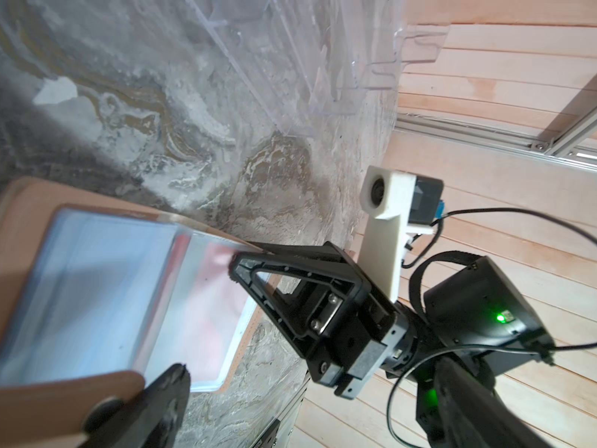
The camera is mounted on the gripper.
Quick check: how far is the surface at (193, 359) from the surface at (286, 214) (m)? Around 0.145 m, point to point.
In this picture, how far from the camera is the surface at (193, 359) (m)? It's roughly 0.171 m from the lens.
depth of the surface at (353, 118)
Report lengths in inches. Estimated at 14.0 in.
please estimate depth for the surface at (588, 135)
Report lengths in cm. Roughly 47.5 cm from the viewpoint.
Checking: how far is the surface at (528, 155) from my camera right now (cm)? Maybe 60.5 cm.
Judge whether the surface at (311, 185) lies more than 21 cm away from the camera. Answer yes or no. yes
